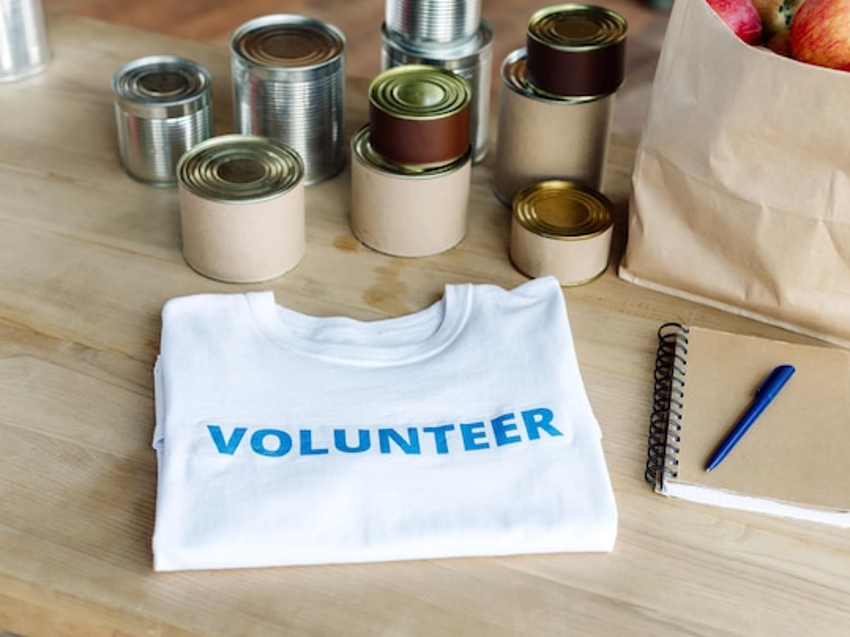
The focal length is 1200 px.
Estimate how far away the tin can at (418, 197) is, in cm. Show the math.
Endpoints: (368, 125), (368, 247)
Real size ≈ 10.9 cm
Apparent size = 247 - 125 = 122 px
Distance = focal length * real size / apparent size = 1200 * 10.9 / 122 = 107.2 cm
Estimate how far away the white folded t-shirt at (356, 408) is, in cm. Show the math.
Endpoints: (152, 443), (598, 423)
Real size ≈ 32.7 cm
Apparent size = sqrt((598 - 152)^2 + (443 - 423)^2) = 446 px
Distance = focal length * real size / apparent size = 1200 * 32.7 / 446 = 88.0 cm
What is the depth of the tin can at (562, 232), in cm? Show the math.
Endpoints: (563, 180), (563, 286)
Real size ≈ 9.5 cm
Apparent size = 286 - 180 = 106 px
Distance = focal length * real size / apparent size = 1200 * 9.5 / 106 = 107.5 cm
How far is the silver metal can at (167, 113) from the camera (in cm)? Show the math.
Endpoints: (162, 55), (162, 186)
Real size ≈ 12.4 cm
Apparent size = 186 - 55 = 131 px
Distance = focal length * real size / apparent size = 1200 * 12.4 / 131 = 113.6 cm
